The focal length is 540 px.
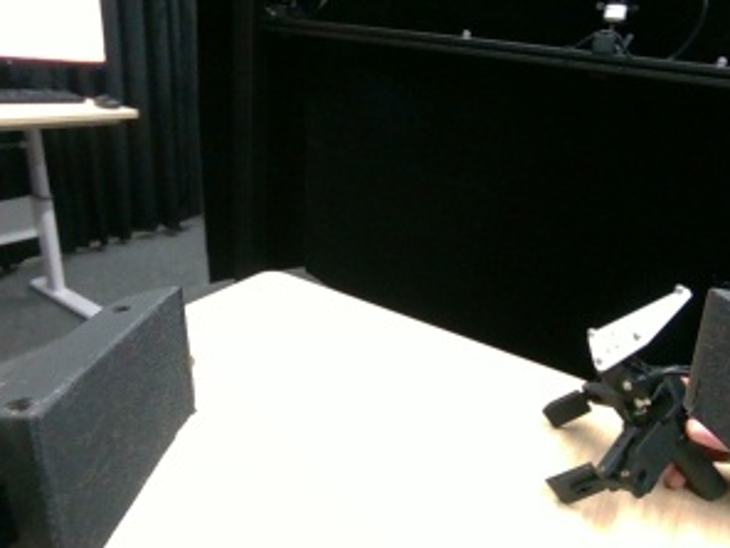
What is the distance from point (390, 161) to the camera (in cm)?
158.5

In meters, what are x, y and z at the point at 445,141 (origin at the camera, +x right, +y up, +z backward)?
(0.220, 0.359, -1.447)

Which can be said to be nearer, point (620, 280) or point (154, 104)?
point (620, 280)

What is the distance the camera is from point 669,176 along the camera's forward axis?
1.12 meters

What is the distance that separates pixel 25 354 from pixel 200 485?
1.65m

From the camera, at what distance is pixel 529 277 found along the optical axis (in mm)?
1387

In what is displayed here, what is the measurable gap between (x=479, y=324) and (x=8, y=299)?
1752 mm

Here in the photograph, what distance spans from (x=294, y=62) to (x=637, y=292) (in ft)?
4.00

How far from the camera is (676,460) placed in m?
0.41

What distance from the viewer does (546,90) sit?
123.9cm

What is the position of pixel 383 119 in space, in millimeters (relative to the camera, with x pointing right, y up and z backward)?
(56, 450, -1560)

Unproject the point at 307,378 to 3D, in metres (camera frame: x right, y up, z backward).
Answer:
(-0.058, -0.106, -0.547)

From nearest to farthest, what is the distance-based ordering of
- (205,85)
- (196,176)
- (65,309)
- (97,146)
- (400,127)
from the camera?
(400,127) < (205,85) < (65,309) < (97,146) < (196,176)

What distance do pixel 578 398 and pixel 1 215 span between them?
2067mm

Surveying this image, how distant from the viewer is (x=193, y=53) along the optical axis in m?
2.61

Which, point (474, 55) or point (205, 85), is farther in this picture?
point (205, 85)

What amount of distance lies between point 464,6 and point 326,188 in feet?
2.37

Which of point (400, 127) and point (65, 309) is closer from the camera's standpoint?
point (400, 127)

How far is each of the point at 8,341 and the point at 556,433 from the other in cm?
189.4

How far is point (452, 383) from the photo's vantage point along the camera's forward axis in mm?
557

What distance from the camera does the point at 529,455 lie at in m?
0.46

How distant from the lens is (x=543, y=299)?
1.37m

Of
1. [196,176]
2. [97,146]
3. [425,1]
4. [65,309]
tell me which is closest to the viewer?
[425,1]
